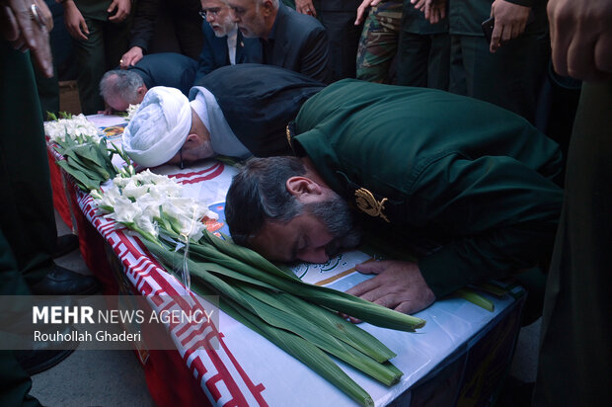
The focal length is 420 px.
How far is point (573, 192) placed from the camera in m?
0.70

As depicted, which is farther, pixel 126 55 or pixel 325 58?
pixel 126 55

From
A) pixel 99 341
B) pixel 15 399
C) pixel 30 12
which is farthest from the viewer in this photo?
pixel 99 341

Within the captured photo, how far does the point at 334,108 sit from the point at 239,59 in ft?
5.95

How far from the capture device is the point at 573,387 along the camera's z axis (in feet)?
2.48

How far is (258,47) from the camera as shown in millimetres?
2770

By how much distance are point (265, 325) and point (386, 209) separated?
0.45 m

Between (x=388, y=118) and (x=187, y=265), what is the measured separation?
0.72m

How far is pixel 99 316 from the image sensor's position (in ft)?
6.15

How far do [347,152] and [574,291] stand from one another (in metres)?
0.69

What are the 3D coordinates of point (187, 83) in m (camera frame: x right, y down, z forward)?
(-0.97, -0.98, 3.44)

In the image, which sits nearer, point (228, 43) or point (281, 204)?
point (281, 204)

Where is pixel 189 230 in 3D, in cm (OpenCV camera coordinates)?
(-38, 9, 136)

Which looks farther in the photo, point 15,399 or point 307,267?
point 307,267

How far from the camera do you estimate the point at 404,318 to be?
0.95 m

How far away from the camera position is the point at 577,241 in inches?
27.7

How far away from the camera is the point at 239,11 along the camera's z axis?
2.57m

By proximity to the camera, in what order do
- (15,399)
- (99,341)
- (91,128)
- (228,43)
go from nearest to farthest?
(15,399) → (99,341) → (91,128) → (228,43)

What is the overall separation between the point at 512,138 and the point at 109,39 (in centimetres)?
348

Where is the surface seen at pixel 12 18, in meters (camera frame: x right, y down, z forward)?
(-0.76, -0.48, 1.10)

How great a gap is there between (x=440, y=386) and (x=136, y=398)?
1.04 m

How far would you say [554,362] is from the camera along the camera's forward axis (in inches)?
30.8

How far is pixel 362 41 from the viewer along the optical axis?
256cm
